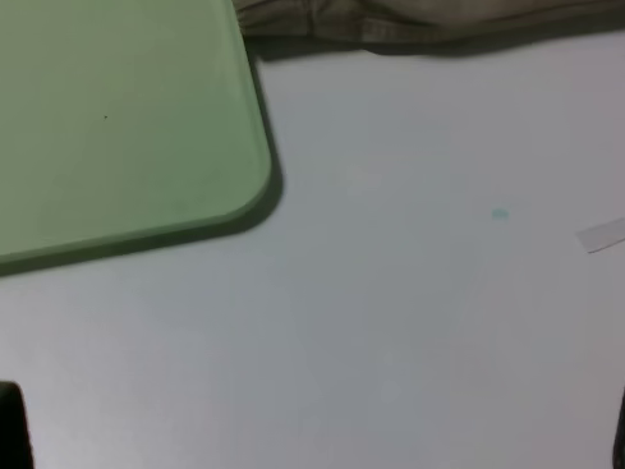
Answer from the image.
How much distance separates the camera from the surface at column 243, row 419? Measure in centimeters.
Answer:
32.9
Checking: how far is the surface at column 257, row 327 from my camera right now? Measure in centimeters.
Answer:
35.0
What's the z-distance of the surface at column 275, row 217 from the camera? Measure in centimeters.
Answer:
37.9
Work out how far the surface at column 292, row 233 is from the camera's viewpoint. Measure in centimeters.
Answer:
37.4
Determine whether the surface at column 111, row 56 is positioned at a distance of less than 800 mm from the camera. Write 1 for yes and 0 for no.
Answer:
1
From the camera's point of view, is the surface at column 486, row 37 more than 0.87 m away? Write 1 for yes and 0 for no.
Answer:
0
